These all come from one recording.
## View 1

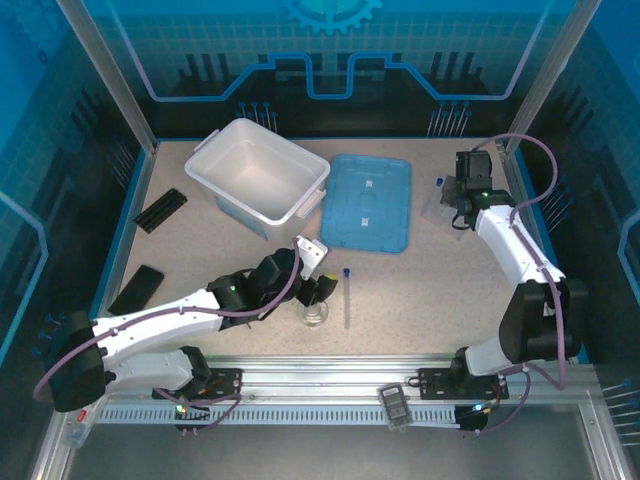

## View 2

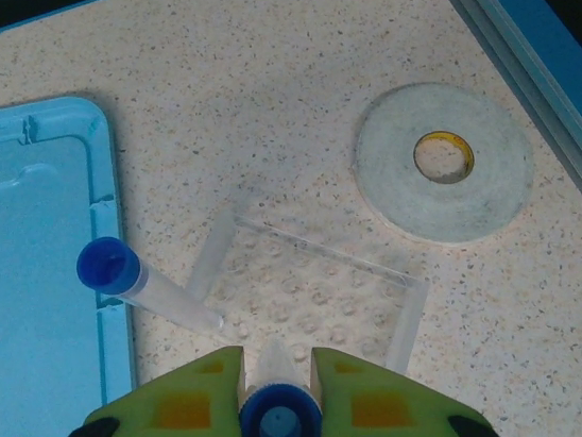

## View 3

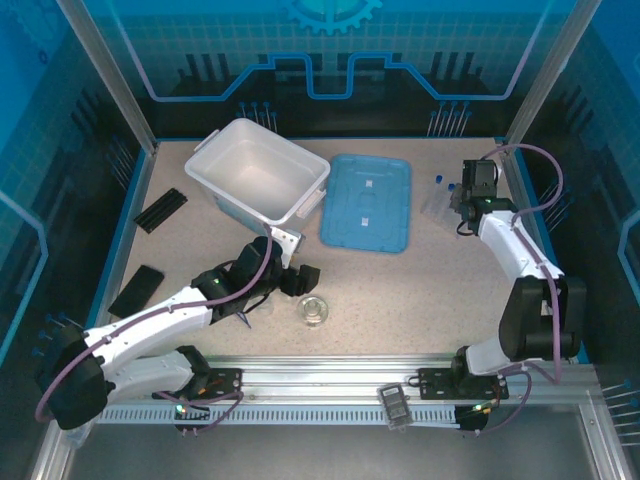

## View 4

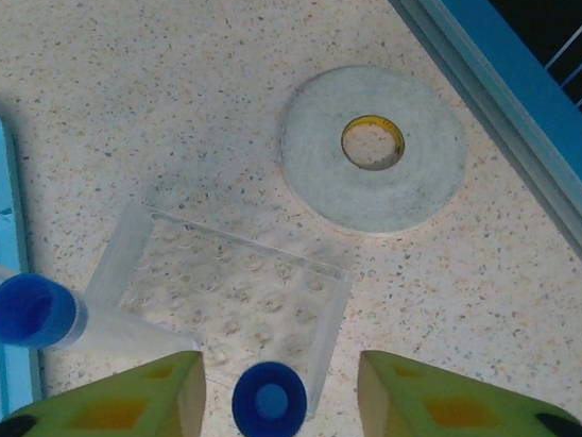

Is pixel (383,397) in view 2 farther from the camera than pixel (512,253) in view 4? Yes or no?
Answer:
No.
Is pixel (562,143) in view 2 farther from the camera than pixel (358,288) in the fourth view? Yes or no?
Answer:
Yes.
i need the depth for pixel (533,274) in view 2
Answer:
0.275m.
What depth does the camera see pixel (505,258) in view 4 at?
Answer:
0.260m.
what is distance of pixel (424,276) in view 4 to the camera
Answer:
0.256m.
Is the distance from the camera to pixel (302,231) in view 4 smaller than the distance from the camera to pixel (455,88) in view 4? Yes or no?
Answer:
Yes.
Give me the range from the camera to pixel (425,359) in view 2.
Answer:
0.259m.
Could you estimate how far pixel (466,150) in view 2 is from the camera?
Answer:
0.298m.
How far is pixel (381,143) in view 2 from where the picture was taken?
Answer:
0.299m.
